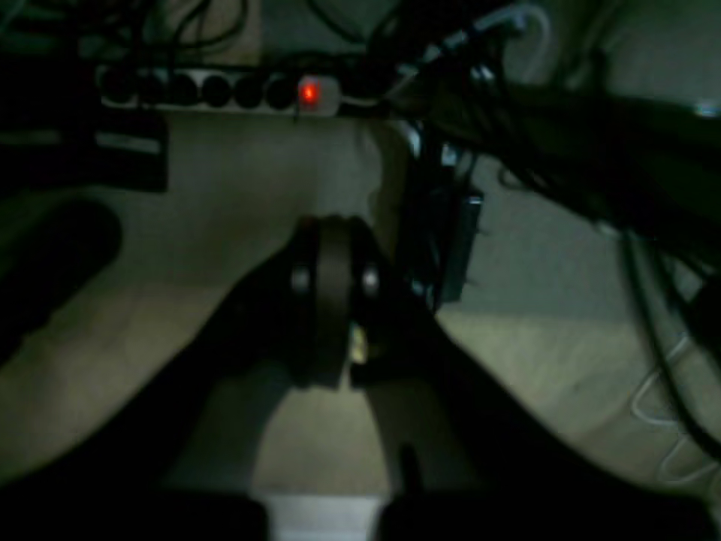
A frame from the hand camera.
<question>Using depth, how far is the point at (x=619, y=385) from the point at (x=676, y=449)? Tell me briefly.</question>
<answer>Looks like 11.7 cm.</answer>
<question>How far does the point at (x=554, y=385) lie from the point of view of this shot? Tell me briefly.</question>
<answer>It's about 36.2 cm away.</answer>
<question>I'd like to know the distance between the point at (x=554, y=385) and the point at (x=203, y=216). Tell me briefly.</question>
<answer>approx 31.7 cm</answer>
<question>Camera-wise, the point at (x=676, y=449) or the point at (x=203, y=216), which is closer? Tell me briefly.</question>
<answer>The point at (x=203, y=216).</answer>
<question>At what distance from the camera does the point at (x=557, y=282) appear? Tell me briefly.</question>
<answer>The point at (x=557, y=282) sits about 31.8 cm away.</answer>
<question>What's the z-distance of the point at (x=619, y=385) from the camera? Tell me briefly.</question>
<answer>About 36.8 cm.</answer>
<question>Give the depth of the point at (x=611, y=382) relative to the camera. Tell me briefly.</question>
<answer>The camera is 36.6 cm from the point at (x=611, y=382).</answer>
<question>Along the viewing direction, how far away is the point at (x=647, y=433)? Tell me briefly.</question>
<answer>Roughly 39.8 cm from the viewpoint.</answer>
